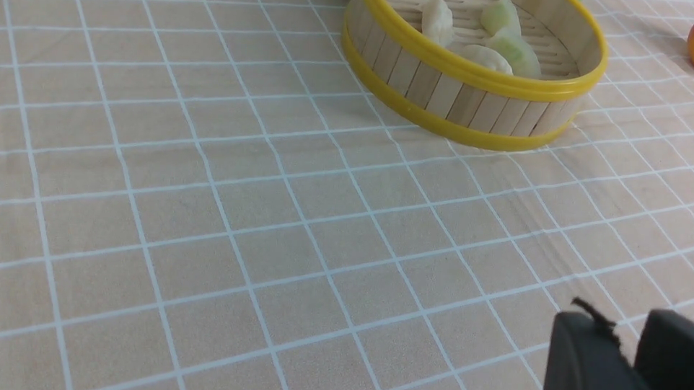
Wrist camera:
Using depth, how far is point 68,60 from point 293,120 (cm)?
~16 centimeters
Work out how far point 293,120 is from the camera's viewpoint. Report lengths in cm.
~48 centimeters
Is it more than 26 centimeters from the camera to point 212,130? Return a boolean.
true
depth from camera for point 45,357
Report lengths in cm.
~31 centimeters
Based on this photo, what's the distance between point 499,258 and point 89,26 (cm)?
~34 centimeters
